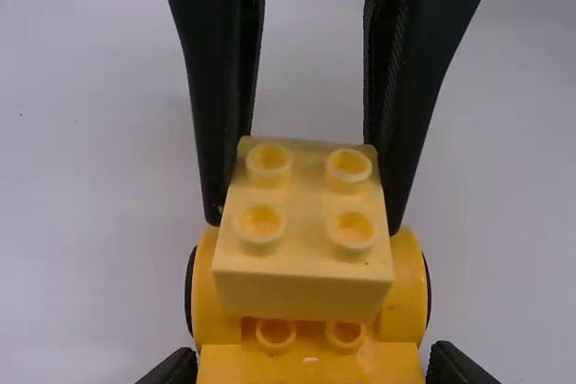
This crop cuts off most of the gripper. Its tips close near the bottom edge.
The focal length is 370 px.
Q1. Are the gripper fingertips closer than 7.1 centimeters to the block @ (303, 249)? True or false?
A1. true

